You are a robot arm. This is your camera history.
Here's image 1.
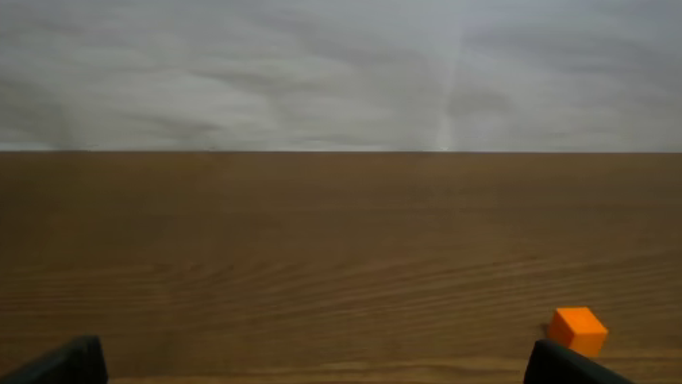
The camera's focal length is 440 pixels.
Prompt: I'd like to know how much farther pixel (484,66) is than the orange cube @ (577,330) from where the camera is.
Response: About 0.307 m further away.

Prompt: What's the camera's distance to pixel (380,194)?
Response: Pixel (380,194) sits about 0.546 m away.

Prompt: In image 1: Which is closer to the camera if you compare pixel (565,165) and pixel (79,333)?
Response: Pixel (79,333) is closer.

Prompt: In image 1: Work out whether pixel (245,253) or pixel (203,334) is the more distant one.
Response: Pixel (245,253), it's more distant.

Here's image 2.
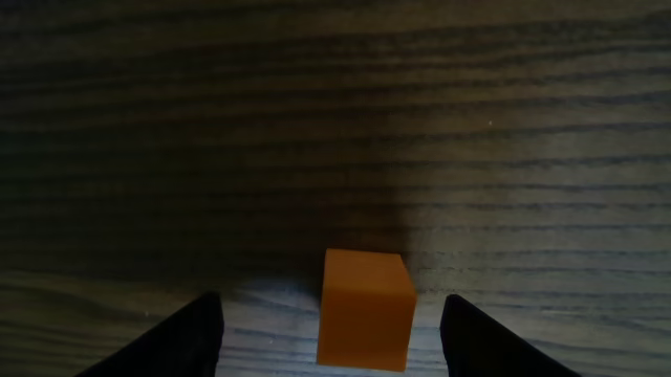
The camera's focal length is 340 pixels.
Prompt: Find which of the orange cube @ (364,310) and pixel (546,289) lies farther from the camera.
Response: My answer is pixel (546,289).

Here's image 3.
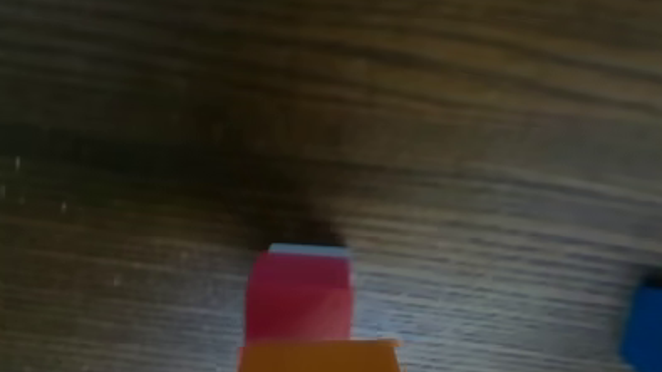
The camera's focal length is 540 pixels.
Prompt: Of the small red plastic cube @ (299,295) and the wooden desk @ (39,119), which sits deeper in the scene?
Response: The wooden desk is more distant.

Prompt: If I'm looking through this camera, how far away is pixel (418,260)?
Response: Around 0.180 m.

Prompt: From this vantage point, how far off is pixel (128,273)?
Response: About 0.178 m.

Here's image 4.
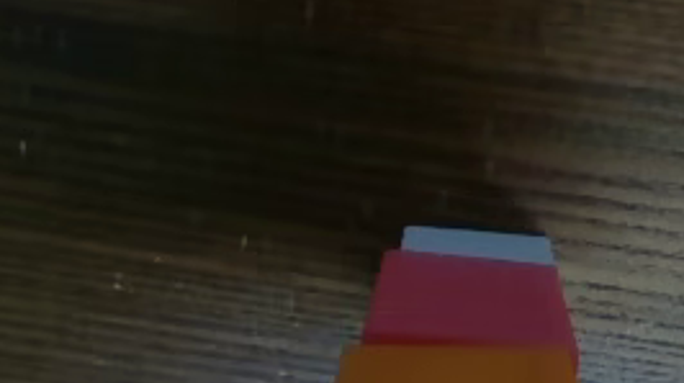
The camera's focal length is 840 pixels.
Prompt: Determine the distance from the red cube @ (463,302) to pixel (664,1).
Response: That's roughly 0.065 m.

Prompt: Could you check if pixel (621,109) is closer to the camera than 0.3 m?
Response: yep

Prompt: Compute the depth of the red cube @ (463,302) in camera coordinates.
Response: Roughly 0.106 m from the viewpoint.

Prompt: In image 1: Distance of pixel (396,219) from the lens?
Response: Depth: 0.495 m.

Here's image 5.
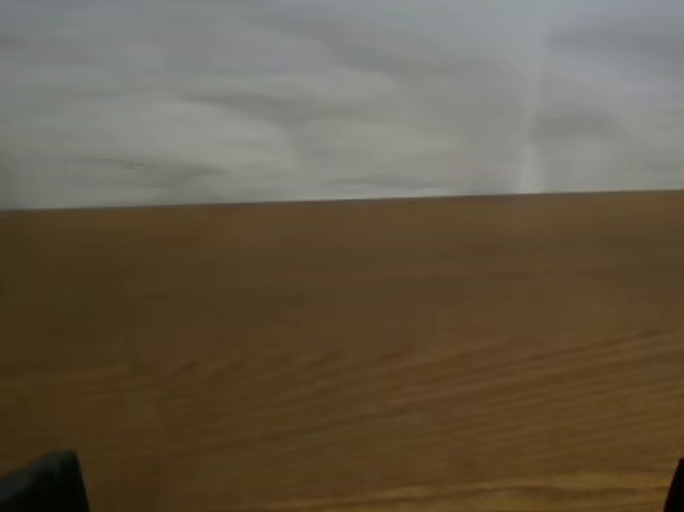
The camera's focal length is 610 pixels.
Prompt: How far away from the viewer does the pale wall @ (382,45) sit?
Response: Close to 0.582 m.

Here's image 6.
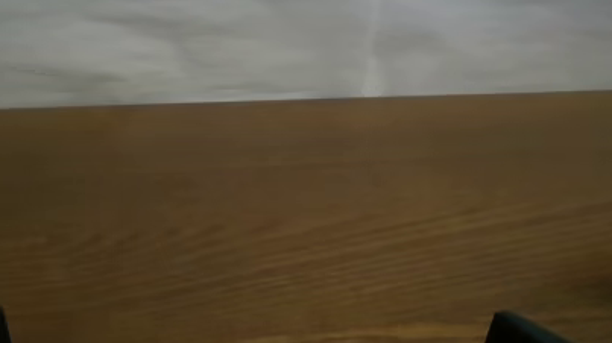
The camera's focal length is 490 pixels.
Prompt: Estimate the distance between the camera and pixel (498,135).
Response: Depth: 0.614 m.

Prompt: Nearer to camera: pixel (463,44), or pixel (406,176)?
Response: That would be pixel (406,176).

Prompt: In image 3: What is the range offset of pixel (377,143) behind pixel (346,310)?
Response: Depth difference is 0.045 m.

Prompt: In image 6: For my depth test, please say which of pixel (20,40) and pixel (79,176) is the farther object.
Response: Pixel (20,40) is more distant.

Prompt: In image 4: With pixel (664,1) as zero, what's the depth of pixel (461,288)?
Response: Just about -0.023 m.

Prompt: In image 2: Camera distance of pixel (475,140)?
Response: About 0.108 m from the camera.

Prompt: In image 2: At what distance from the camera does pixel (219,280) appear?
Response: 0.120 m.

